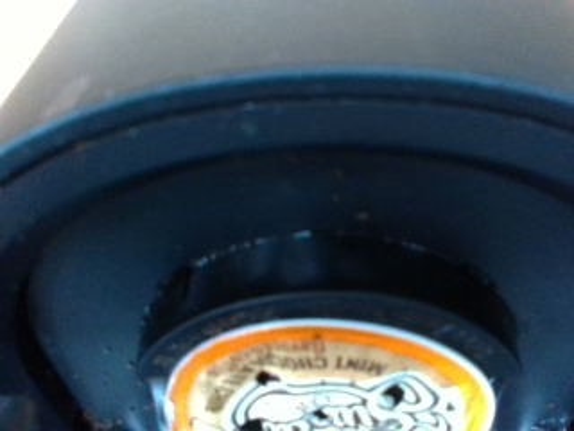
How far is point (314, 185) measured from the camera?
0.207 feet

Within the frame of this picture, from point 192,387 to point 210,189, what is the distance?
0.03 metres

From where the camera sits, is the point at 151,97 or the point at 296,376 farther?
the point at 296,376

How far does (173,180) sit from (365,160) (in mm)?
22

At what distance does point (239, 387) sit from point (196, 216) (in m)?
0.03

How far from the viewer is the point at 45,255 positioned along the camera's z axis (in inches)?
2.79

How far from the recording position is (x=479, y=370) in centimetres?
7.4

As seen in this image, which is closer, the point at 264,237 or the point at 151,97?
the point at 151,97

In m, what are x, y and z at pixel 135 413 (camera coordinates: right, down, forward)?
(-0.031, 0.038, 0.106)

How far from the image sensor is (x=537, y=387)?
95 millimetres

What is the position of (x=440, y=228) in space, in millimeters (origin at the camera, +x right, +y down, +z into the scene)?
(18, 2, 68)

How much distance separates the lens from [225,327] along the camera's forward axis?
71mm

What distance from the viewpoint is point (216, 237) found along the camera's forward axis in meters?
0.07

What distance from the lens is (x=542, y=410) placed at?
0.10m

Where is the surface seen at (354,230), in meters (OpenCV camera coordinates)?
(0.007, 0.002, 0.069)

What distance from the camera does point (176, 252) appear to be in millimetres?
72

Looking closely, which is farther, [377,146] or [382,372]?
[382,372]

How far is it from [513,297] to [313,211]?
0.108 ft

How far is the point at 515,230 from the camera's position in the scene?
67mm

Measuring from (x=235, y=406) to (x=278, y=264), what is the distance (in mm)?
27
